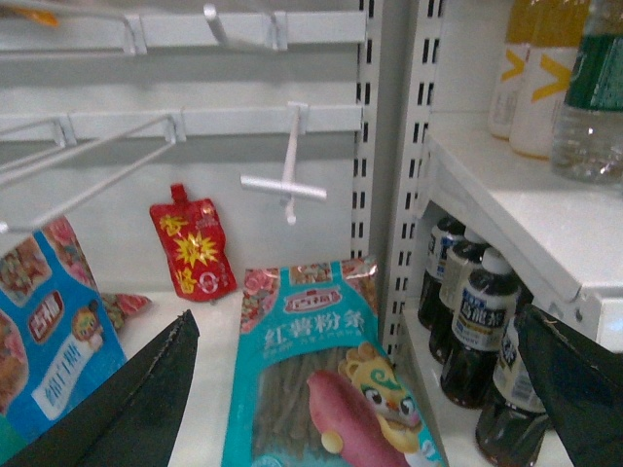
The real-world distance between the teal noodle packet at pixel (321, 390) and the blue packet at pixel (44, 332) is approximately 0.243 m.
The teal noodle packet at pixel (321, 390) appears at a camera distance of 0.385 m.
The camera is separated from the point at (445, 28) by 0.455 m.
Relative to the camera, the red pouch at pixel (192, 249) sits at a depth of 0.555 m.
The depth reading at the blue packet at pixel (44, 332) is 0.302 m.
